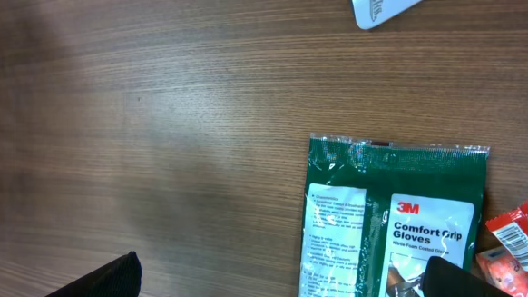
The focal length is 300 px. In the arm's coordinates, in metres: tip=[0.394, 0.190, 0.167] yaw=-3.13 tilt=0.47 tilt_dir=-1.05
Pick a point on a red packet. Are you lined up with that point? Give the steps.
Red packet: at (512, 227)
Spot straight below the gripper: (329, 198)
Gap right in the picture ≈ 0.129 m
Gap up in the picture ≈ -0.011 m
Picture right, in the arm's axes = (cos(yaw), sin(yaw)) = (cos(-3.13), sin(-3.13)) = (-1.000, -0.012)
Picture up, in the arm's axes = (-sin(yaw), cos(yaw)) = (0.012, -1.000)
Move = gap right * picture right + gap up * picture up = 0.129 * (-1.000, -0.012) + (-0.011) * (0.012, -1.000) = (-0.129, 0.009) m
Goal = tip + move = (0.394, 0.190) + (-0.129, 0.009) = (0.265, 0.199) m
Distance to move = sqrt((-0.129)^2 + 0.009^2) = 0.129 m
Lined up (within 0.02 m)? 0.129 >= 0.02, so no
